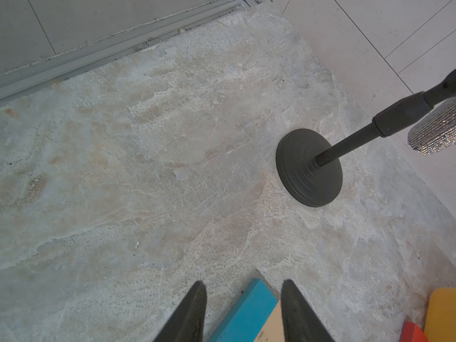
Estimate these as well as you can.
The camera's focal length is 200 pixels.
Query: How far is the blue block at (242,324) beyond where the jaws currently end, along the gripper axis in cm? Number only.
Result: 4.2
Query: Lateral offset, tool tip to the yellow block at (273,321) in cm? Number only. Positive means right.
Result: 2.8
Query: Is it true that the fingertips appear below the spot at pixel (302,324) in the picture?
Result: no
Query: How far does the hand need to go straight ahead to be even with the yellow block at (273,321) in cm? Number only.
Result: 4.9
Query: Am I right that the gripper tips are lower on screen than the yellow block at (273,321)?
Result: no
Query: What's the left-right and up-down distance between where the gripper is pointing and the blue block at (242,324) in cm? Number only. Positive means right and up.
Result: -0.3, -10.9
